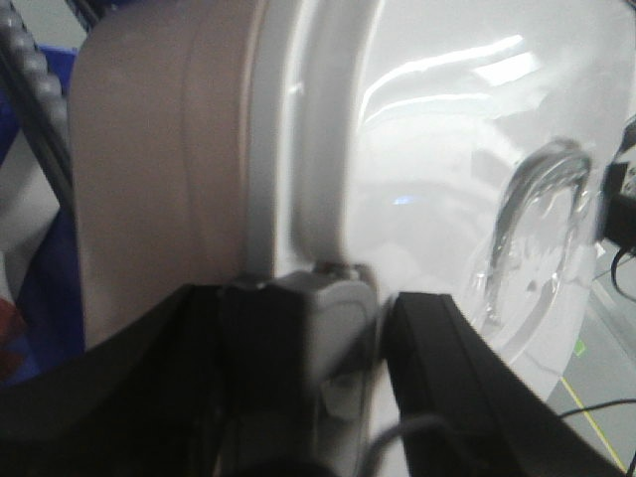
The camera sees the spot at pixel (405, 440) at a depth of 0.084 metres.
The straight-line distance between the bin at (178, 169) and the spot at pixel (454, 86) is 0.069 metres.
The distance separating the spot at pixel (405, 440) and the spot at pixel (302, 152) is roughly 0.057 metres.
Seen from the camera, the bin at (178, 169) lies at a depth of 0.106 metres.
